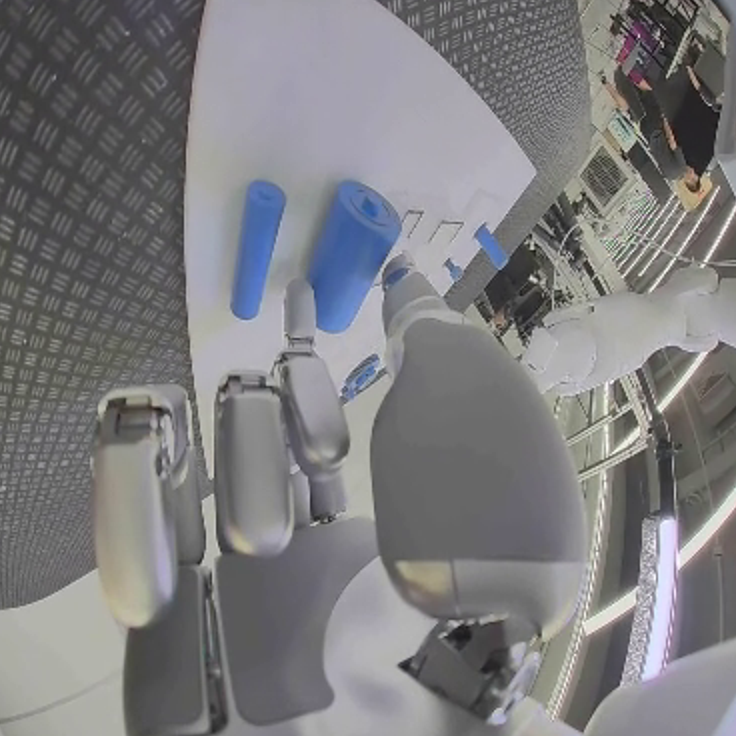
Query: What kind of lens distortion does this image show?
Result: Wide-angle, fisheye-like curvature
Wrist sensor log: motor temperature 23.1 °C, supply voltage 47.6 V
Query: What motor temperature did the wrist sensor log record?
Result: 23.1 °C
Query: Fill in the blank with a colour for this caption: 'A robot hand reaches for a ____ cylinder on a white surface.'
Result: Blue
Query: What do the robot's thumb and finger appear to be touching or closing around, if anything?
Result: They appear to be closing around the lower end of a thick blue cylinder.
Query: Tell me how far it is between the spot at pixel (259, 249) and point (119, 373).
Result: As the crow flies, the spot at pixel (259, 249) to point (119, 373) is 9.2 centimeters.
